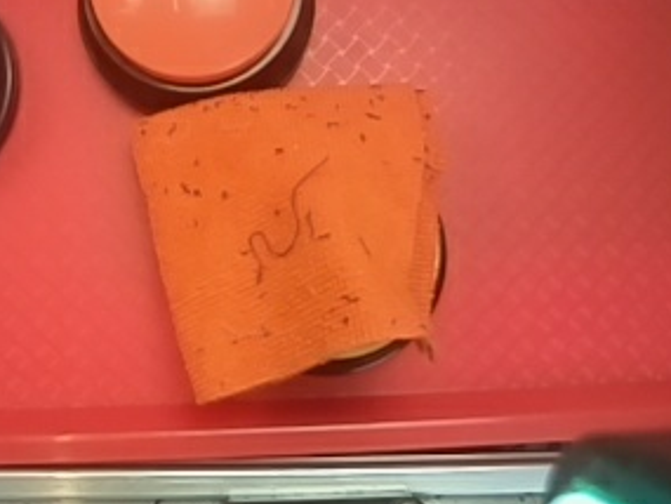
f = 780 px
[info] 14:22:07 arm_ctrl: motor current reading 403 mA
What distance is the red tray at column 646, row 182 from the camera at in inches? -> 12.3
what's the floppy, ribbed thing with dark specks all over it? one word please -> cloth
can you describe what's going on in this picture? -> it's a view looking down at a red tray with a few round, dark-rimmed objects on it. an orange cloth is draped over one of them, and there's a metal edge running along the bottom of the view.
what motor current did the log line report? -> 403 mA
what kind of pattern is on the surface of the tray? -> it has a woven-looking crisscross texture that shows up most where the light hits it.
